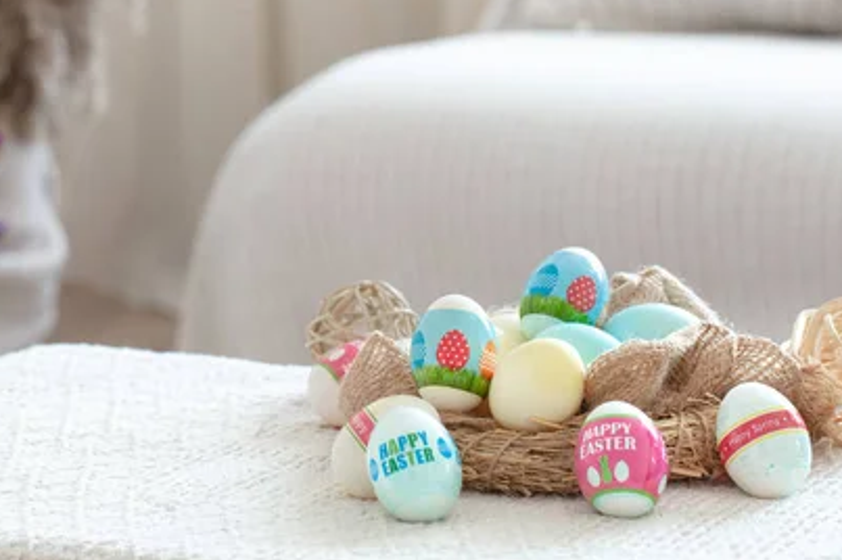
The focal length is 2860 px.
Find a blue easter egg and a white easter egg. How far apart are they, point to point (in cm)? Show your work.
Blue easter egg: pixel (414, 464), depth ≈ 134.8 cm
White easter egg: pixel (763, 441), depth ≈ 137.7 cm
Difference across the image ≈ 16.9 cm
Depth difference = 137.7 - 134.8 = 2.9 cm
Total distance = sqrt(difference across the image^2 + depth difference^2) = sqrt(16.9^2 + 2.9^2) = 17.1 cm
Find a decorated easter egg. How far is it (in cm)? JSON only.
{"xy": [621, 460], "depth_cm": 134.3}
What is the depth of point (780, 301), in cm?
193.4
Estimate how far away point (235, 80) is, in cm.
335.3
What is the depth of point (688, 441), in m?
1.40
